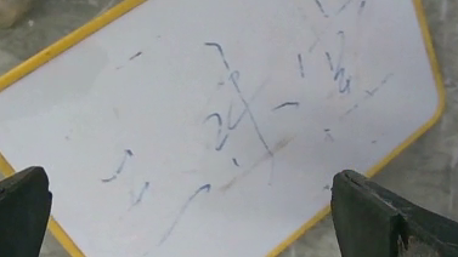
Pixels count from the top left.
Q: Sideways, where's the whiteboard at (192,126) compared to the fingertips, in millimetres? Tell me briefly.
A: I'd say 7 mm to the left.
Q: How far does the hand have to reach forward to get level with the whiteboard at (192,126), in millimetres? Tell me briefly.
A: 103 mm in the pointing direction.
